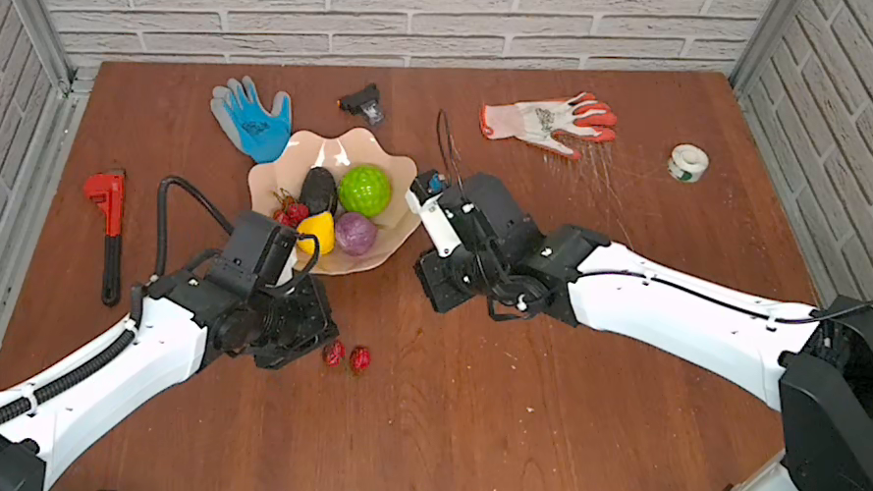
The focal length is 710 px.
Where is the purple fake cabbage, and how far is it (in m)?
(355, 234), 0.967 m
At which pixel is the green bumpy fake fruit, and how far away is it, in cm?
(365, 190), 99.4 cm
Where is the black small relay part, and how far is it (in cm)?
(366, 102), 118.7 cm
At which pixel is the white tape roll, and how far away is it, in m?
(688, 162), 1.105 m
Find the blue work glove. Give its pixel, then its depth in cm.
(260, 135), 114.4 cm
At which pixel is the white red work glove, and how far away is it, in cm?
(551, 124), 117.7 cm
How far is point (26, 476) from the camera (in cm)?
41.3
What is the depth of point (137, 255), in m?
1.014
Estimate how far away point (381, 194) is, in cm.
100.3
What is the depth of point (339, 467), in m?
0.831
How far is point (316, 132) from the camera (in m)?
1.080
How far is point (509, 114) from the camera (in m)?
1.190
